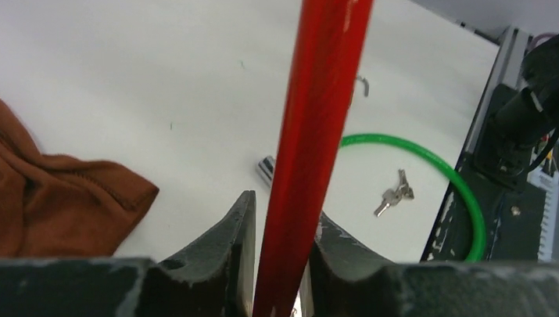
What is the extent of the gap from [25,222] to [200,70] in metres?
0.254

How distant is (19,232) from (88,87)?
182 mm

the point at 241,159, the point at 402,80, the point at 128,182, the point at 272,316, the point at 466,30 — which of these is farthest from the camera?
the point at 466,30

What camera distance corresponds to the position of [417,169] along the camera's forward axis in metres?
0.416

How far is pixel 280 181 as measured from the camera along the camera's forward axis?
0.077 metres

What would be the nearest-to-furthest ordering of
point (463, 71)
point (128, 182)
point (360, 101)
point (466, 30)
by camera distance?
point (128, 182)
point (360, 101)
point (463, 71)
point (466, 30)

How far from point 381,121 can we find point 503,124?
167 millimetres

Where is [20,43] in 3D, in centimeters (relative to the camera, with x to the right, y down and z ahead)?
(-31.7, -14.1, 41.0)

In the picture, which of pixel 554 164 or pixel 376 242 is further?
pixel 554 164

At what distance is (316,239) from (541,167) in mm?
507

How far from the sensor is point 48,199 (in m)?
0.303

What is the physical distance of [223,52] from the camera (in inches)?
18.29

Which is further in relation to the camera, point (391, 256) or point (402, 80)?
point (402, 80)

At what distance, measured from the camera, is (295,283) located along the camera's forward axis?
92 mm

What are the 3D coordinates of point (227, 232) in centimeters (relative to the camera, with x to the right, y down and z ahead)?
(-1.5, 2.1, 9.6)

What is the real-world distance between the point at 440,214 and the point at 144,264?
16.13 inches

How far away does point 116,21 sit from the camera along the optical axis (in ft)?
1.507

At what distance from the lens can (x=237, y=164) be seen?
1.227ft

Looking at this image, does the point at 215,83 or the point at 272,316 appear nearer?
the point at 272,316

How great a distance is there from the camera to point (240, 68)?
17.89 inches

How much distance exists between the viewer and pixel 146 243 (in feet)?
1.025

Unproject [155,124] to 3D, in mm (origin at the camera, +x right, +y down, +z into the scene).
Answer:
(-141, -38, 382)

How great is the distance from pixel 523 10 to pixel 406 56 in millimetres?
291
